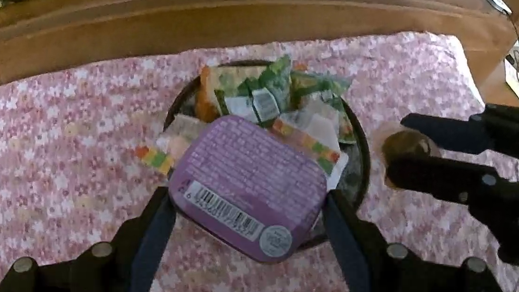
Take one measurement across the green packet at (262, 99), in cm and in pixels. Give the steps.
Real span ≈ 3.6 cm
Endpoints: (251, 77), (273, 121)
Span in the image = sqrt((273 - 251)^2 + (121 - 77)^2) = 49 px
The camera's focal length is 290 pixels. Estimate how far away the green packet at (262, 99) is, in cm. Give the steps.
Depth = focal length * real span / span in the image = 290 * 3.6 / 49 = 21.3 cm
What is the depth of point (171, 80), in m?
0.25
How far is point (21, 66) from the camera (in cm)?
20.0
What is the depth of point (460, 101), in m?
0.33
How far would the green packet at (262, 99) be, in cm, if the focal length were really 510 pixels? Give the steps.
Depth = focal length * real span / span in the image = 510 * 3.6 / 49 = 37.5 cm
